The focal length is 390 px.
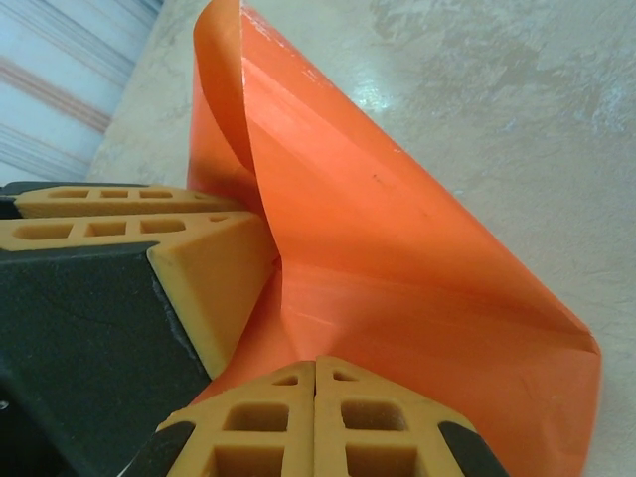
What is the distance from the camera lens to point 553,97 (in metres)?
0.24

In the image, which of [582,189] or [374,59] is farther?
[374,59]

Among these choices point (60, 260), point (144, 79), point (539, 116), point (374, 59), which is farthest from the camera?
point (144, 79)

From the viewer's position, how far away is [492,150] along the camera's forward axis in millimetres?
250

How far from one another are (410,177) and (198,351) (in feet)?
0.19

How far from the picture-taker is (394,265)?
0.08 metres

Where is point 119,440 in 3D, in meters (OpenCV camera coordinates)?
(-0.042, 0.044, 0.083)

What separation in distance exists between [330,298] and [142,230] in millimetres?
46

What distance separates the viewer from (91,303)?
7.2 centimetres

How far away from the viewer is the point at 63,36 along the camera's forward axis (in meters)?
0.59

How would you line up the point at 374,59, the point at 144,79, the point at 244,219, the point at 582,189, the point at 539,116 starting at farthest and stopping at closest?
the point at 144,79 → the point at 374,59 → the point at 539,116 → the point at 582,189 → the point at 244,219

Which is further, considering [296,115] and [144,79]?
[144,79]

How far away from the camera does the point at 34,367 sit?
0.232 ft

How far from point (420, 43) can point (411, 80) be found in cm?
3.5

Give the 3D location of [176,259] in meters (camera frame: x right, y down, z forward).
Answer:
(-0.028, 0.005, 0.077)

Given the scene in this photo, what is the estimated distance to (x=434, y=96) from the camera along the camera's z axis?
0.947 ft

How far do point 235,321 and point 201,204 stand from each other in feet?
0.14

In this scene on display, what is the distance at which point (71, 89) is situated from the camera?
60.5 cm

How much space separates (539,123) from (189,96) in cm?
41.3

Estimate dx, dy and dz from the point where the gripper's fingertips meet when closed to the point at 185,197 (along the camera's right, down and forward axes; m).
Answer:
(-0.041, -0.046, 0.028)

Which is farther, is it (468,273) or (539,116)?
(539,116)

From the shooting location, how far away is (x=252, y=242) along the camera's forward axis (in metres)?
0.11

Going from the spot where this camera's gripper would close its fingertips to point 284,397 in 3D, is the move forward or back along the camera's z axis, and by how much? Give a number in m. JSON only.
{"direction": "back", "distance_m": 0.021}

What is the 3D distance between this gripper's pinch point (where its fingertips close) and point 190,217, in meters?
0.05

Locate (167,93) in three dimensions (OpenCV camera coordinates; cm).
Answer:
(-20.5, -19.7, 53.9)

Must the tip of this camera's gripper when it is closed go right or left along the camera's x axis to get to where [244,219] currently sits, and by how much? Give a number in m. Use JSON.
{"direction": "left", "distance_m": 0.020}
